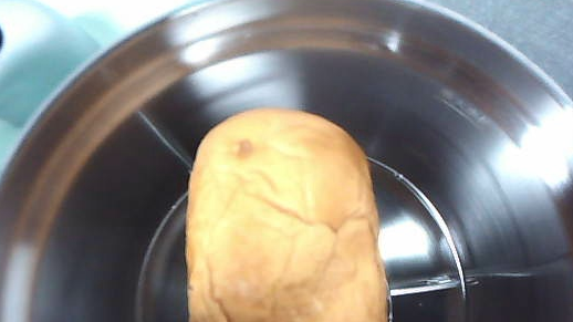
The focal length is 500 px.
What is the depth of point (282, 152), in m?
0.115
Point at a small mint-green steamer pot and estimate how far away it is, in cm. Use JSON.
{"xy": [524, 248], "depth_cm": 13.7}
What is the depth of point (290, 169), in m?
0.113
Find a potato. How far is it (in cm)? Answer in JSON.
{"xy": [280, 302], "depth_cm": 10.5}
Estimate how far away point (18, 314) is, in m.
0.122
